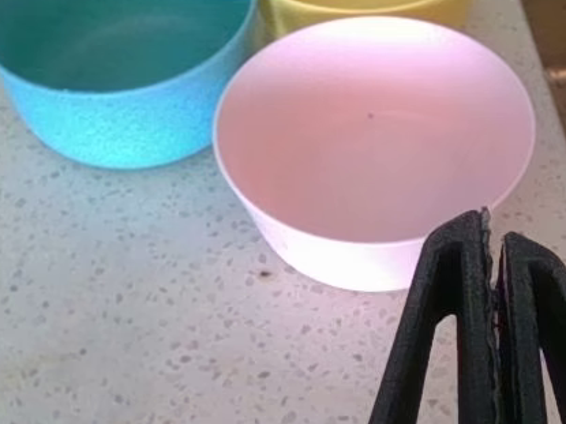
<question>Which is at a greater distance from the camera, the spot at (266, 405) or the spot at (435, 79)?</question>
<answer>Probably the spot at (435, 79).</answer>
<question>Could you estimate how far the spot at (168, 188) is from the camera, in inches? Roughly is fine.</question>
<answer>Looks like 15 inches.</answer>
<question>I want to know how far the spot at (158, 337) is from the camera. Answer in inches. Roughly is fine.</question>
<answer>Approximately 13 inches.</answer>
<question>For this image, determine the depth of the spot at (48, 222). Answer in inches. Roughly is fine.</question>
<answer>About 15 inches from the camera.</answer>
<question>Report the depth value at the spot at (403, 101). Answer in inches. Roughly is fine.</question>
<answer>About 15 inches.</answer>
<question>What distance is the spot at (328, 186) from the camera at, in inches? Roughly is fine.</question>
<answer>I'd estimate 14 inches.</answer>
